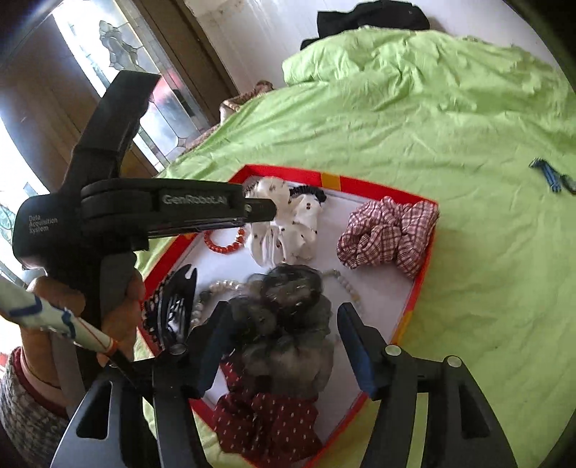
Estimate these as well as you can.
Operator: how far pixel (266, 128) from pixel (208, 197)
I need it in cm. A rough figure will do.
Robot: 42 cm
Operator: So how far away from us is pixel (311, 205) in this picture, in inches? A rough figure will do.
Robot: 9 in
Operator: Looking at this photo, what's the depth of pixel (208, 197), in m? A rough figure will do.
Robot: 0.09 m
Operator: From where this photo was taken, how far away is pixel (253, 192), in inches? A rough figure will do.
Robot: 9 in
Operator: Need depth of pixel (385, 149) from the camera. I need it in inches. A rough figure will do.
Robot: 11 in
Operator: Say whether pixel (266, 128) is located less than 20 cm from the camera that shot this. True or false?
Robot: false
